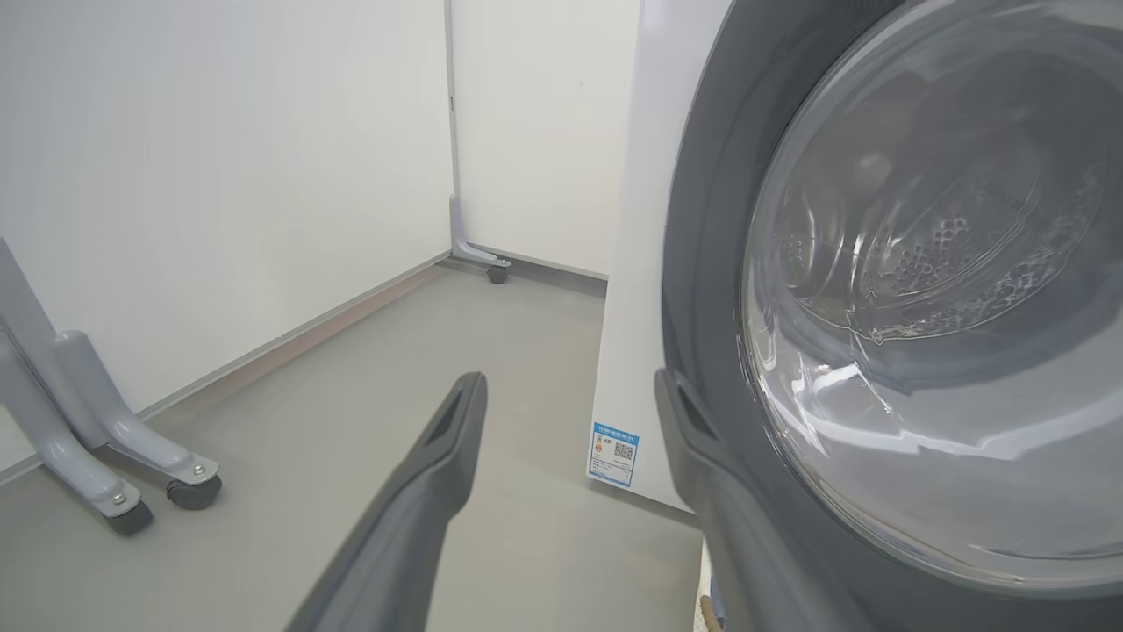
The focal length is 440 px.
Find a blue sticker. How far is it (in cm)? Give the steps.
Pixel: (614, 451)
Opposite edges: (589, 450), (635, 459)
Apparent span = sqrt((635 - 589)^2 + (459 - 450)^2) = 47 px
True span: about 6.0 cm
Distance = focal length * true span / apparent span = 440 * 6.0 / 47 = 56.2 cm
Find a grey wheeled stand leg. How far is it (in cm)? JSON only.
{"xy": [115, 478], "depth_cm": 51.3}
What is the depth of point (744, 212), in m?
0.359
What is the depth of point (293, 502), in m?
0.568
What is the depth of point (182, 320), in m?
0.626
